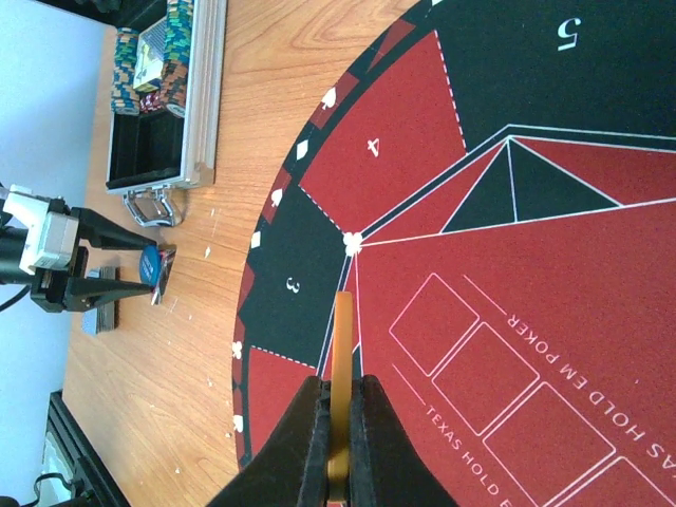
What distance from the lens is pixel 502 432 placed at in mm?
194

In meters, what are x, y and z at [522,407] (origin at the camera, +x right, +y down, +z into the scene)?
(0.085, 0.072, 0.189)

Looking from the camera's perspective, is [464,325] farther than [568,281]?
Yes

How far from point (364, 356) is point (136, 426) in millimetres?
376

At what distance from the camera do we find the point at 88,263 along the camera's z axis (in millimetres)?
648

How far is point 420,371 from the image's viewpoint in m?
0.226

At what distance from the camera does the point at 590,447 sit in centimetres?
16.9

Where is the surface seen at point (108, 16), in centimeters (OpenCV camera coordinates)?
(-27.7, -28.4, 49.3)

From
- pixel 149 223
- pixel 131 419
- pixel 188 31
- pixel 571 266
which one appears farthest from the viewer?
pixel 131 419

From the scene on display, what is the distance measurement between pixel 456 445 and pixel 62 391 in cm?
74.5

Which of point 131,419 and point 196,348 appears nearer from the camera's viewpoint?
point 196,348

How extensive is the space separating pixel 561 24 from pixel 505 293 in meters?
0.126

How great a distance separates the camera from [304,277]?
0.295 m

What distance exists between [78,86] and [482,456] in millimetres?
825

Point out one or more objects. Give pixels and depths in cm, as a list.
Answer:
- round poker mat (507,264): 19.7 cm
- orange marker disc (341,349): 9.1 cm

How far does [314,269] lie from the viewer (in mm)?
289

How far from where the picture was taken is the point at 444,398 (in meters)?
0.216

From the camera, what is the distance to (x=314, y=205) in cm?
29.3
